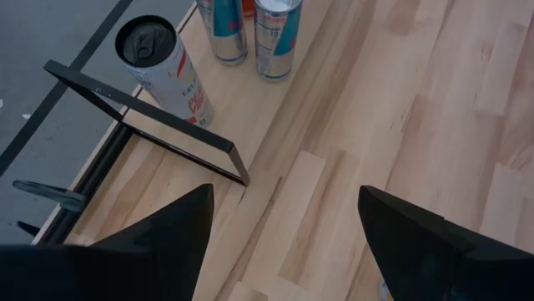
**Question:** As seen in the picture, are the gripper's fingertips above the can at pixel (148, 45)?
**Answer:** No.

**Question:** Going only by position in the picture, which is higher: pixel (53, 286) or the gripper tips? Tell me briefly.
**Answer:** The gripper tips are higher in the picture.

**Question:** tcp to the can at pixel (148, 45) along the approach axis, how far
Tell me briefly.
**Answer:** Something like 15.6 centimetres.

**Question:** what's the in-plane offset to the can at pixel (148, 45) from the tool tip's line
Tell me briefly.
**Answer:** About 11.6 centimetres left and 6.4 centimetres up.

